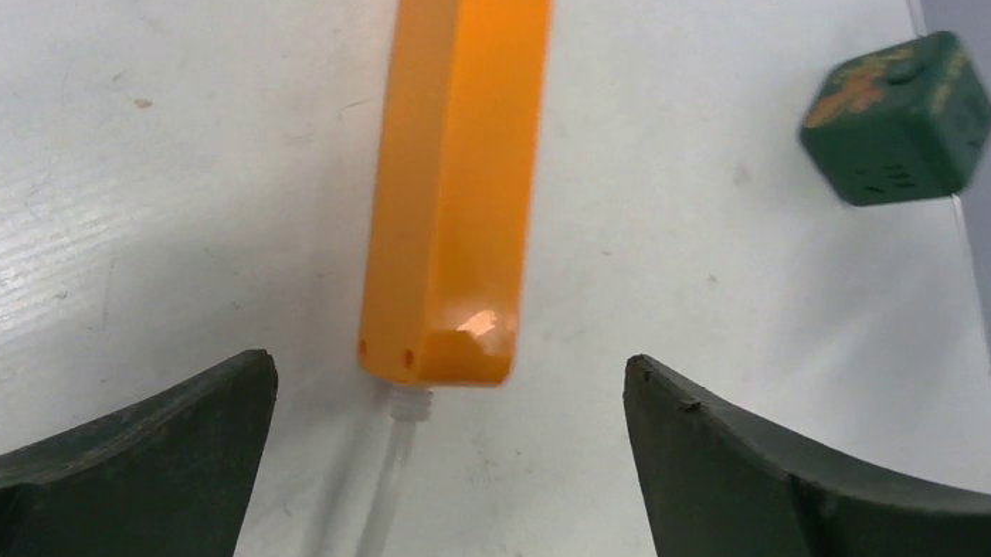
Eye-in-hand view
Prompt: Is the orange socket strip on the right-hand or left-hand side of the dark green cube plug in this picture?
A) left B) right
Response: A

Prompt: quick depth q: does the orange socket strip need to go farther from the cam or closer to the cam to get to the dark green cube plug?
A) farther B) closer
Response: A

